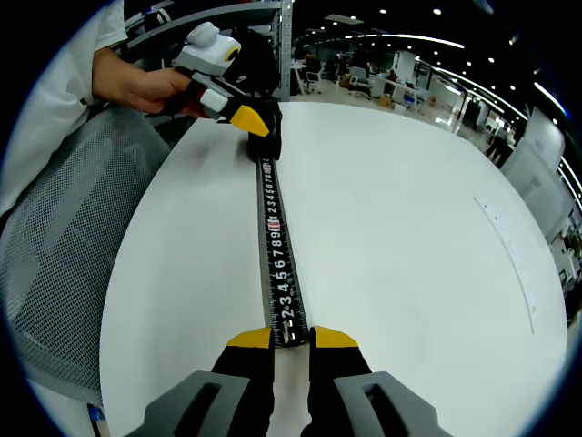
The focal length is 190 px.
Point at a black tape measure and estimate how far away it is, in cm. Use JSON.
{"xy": [289, 327], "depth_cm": 11.1}
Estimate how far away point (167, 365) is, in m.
0.099
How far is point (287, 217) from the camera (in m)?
0.195
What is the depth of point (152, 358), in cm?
9.9
